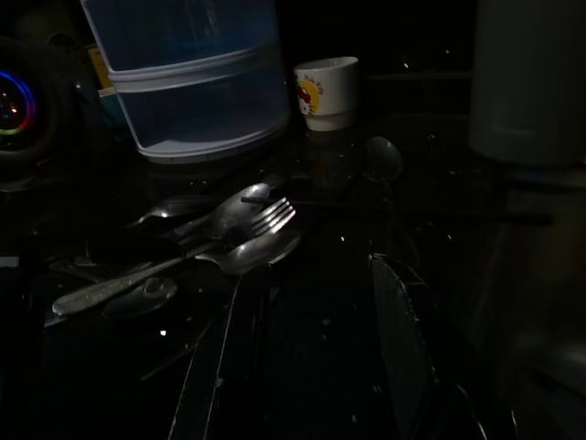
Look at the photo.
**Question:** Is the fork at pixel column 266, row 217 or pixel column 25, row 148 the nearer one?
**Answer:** fork at pixel column 266, row 217

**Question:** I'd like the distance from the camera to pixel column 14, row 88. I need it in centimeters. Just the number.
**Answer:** 42

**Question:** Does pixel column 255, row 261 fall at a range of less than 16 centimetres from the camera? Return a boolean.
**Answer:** False

